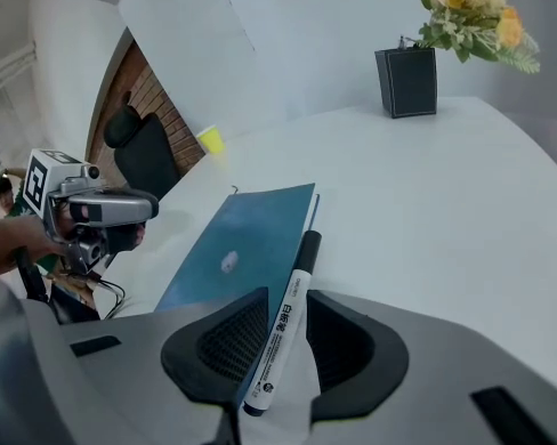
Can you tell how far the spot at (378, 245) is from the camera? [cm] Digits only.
13.2

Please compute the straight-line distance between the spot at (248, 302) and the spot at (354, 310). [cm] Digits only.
5.6

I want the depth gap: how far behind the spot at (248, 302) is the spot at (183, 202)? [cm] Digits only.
26.5

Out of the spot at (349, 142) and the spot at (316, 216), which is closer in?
spot at (316, 216)

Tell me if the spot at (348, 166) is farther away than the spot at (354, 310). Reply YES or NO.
YES.

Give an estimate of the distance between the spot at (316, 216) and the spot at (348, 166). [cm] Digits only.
9.2

